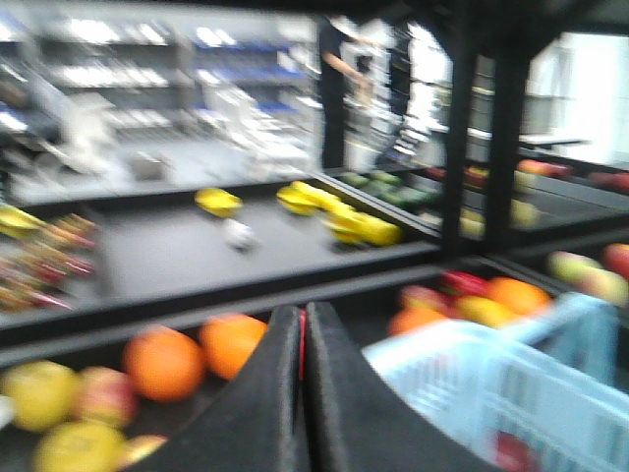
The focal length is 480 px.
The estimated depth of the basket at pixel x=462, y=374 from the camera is 23 inches.
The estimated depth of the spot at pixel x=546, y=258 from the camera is 42 inches.
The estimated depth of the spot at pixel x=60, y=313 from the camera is 30 inches.
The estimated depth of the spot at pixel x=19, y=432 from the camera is 24 inches.
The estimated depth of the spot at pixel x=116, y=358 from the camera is 28 inches.
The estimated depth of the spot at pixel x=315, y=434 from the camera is 3 inches.
